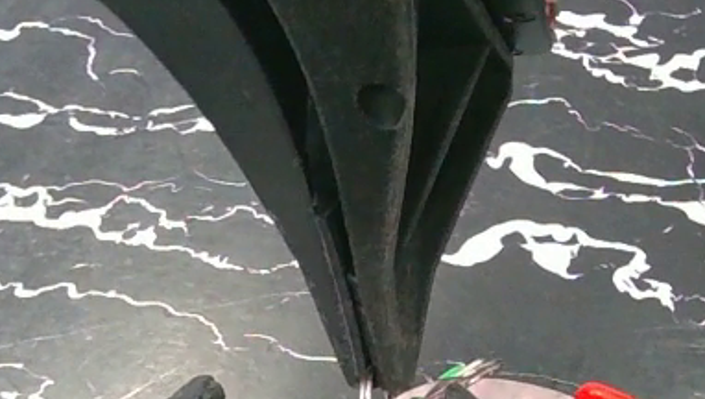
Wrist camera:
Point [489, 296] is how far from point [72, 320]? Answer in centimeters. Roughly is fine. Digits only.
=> 16
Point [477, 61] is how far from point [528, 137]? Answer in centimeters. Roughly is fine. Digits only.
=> 18
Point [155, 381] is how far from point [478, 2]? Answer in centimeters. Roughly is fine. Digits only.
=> 20
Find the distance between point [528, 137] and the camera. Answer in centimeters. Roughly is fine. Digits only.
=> 34
